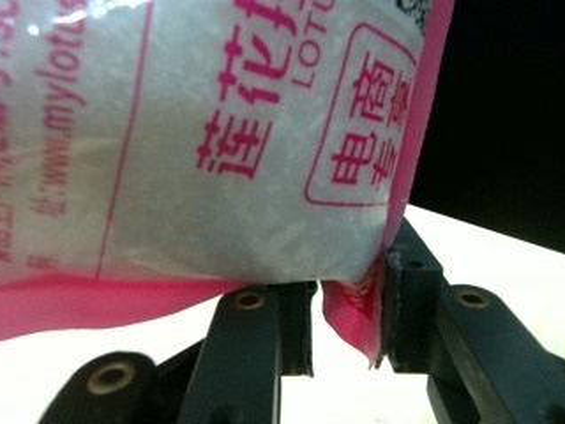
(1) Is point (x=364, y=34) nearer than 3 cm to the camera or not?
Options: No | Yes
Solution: No
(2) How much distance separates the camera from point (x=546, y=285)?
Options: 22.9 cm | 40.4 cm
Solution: 22.9 cm
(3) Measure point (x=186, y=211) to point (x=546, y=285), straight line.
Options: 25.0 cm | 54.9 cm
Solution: 25.0 cm
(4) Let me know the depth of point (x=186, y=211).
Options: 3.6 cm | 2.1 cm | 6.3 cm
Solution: 6.3 cm
